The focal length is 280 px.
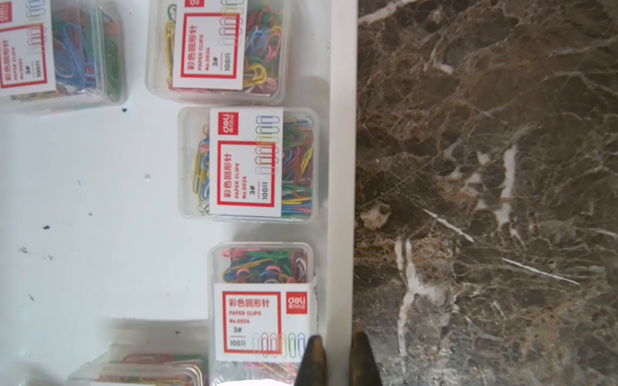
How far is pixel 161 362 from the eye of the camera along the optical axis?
0.160m

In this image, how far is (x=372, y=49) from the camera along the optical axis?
14.9cm

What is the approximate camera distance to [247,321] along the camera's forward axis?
135 mm

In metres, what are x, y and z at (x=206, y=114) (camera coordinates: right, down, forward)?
(-0.050, -0.036, 0.145)

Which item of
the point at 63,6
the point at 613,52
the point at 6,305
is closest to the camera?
the point at 613,52

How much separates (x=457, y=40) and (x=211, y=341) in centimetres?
18.8

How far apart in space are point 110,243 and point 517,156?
22.7 centimetres

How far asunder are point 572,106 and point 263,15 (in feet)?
0.521

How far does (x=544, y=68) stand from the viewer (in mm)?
131

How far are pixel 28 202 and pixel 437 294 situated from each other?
239 mm

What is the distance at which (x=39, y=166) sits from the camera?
17.8 centimetres

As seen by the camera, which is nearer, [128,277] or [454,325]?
[454,325]

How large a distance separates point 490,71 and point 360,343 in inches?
5.48

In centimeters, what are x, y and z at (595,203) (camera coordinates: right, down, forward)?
(14.6, 0.5, 12.7)

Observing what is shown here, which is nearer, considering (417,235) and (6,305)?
(417,235)

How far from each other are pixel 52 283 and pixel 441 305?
0.223 metres

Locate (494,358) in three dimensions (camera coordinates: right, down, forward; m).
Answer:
(0.100, 0.083, 0.140)

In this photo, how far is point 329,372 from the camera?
0.080 m

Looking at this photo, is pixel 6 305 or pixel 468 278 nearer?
pixel 468 278

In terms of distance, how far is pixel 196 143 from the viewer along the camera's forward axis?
0.483 ft

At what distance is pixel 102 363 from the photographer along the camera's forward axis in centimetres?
16.2

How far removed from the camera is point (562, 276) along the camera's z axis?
13.2 cm

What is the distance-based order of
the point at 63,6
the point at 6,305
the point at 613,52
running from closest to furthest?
the point at 613,52, the point at 63,6, the point at 6,305
